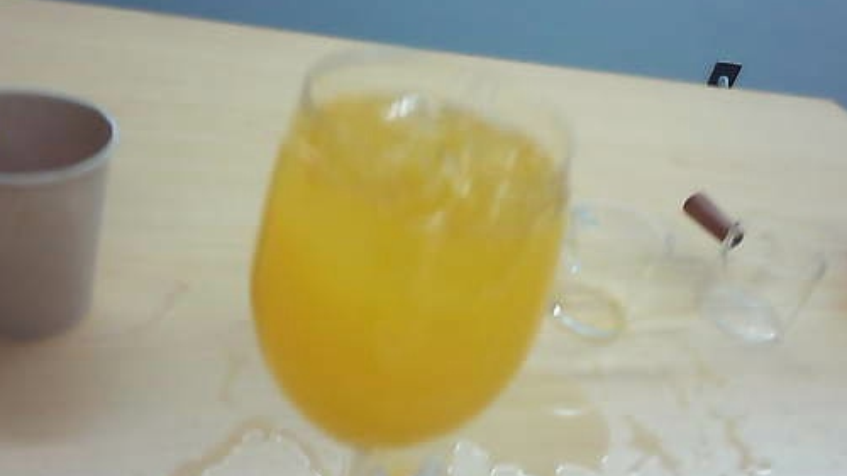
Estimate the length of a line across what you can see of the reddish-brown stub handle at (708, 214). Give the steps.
Actual size ≈ 4.5 cm
Opposite edges: (690, 198), (737, 241)
Apparent size = √((737 − 690)² + (241 − 198)²) = 64 px
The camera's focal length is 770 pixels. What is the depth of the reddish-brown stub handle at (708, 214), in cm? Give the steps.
Distance from the camera = focal length × actual size / apparent size = 770 × 4.5 / 64 = 54.1 cm
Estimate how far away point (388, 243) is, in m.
0.163
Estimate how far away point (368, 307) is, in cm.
17.0
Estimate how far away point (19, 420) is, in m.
0.309
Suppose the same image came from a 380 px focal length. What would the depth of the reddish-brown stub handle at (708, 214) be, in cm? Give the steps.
Distance from the camera = focal length × actual size / apparent size = 380 × 4.5 / 64 = 26.7 cm
